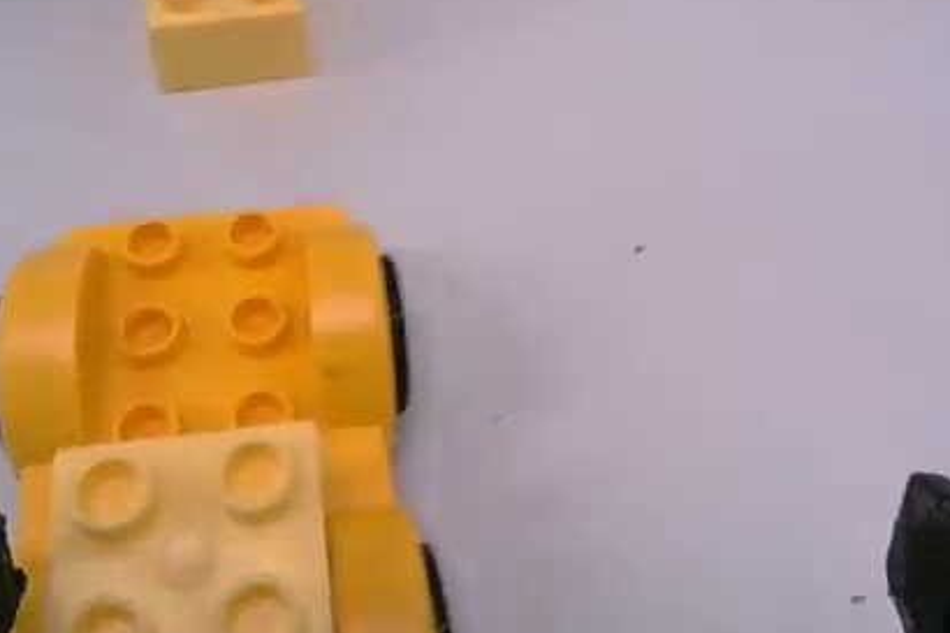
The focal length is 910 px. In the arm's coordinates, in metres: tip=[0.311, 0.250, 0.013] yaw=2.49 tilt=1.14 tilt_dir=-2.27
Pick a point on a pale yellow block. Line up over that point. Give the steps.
Pale yellow block: at (184, 583)
Where the gripper would land: (437, 588)
Error right in the image ≈ -0.030 m
Error up in the image ≈ -0.002 m
Image right, in the arm's axes = (cos(yaw), sin(yaw)) = (cos(2.49), sin(2.49)) = (-0.795, 0.606)
Image up, in the arm's axes = (-sin(yaw), cos(yaw)) = (-0.606, -0.795)
Move = error right × image right + error up × image up = -0.030 × (-0.795, 0.606) + (-0.002) × (-0.606, -0.795) = (0.025, -0.017) m
New position = tip + move = (0.311, 0.250) + (0.025, -0.017) = (0.336, 0.233) m
Length of the move = √(0.025² + (-0.017)²) = 0.030 m
Lined up before the move (within 0.02 m)? 0.030 ≥ 0.02, so no
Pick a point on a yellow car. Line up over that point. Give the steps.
Yellow car: at (207, 307)
Where the gripper would land: (437, 588)
Error right in the image ≈ -0.036 m
Error up in the image ≈ 0.044 m
Image right, in the arm's axes = (cos(yaw), sin(yaw)) = (cos(2.49), sin(2.49)) = (-0.795, 0.606)
Image up, in the arm's axes = (-sin(yaw), cos(yaw)) = (-0.606, -0.795)
Move = error right × image right + error up × image up = -0.036 × (-0.795, 0.606) + 0.044 × (-0.606, -0.795) = (0.002, -0.057) m
New position = tip + move = (0.311, 0.250) + (0.002, -0.057) = (0.313, 0.193) m
Length of the move = √(0.002² + (-0.057)²) = 0.057 m
Lined up before the move (within 0.02 m)? 0.057 ≥ 0.02, so no
